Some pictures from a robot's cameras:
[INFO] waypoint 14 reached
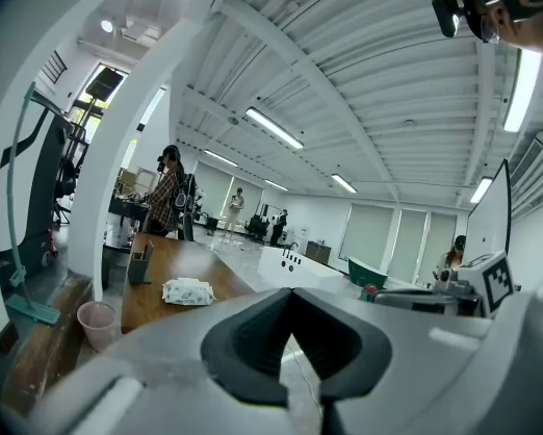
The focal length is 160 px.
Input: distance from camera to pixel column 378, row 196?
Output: 4.23 m
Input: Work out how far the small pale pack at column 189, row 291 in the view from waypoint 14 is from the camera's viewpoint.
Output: 0.53 m
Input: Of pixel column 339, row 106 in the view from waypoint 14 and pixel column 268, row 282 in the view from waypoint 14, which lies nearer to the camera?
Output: pixel column 339, row 106 in the view from waypoint 14
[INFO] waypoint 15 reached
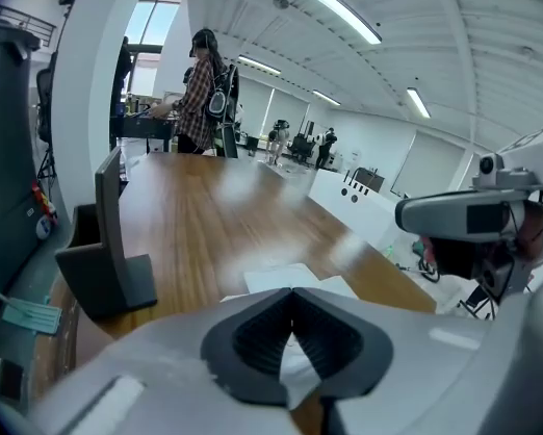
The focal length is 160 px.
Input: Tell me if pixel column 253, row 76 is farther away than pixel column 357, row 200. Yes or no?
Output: yes
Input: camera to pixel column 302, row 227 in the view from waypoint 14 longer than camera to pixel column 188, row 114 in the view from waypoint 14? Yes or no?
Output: yes
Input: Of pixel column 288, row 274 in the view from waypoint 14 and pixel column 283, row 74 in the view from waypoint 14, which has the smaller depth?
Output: pixel column 283, row 74 in the view from waypoint 14
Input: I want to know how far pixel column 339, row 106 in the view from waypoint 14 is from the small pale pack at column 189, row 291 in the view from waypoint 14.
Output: 2.32 m
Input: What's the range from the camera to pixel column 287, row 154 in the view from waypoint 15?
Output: 5.04 m
